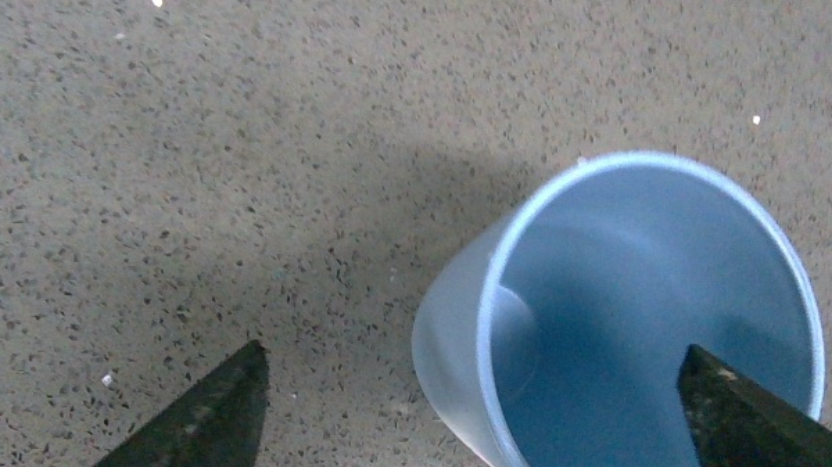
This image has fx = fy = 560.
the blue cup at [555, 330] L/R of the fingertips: right
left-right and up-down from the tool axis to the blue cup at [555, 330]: right: 1.5 in, down: 2.0 in
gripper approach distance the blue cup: 3.1 in
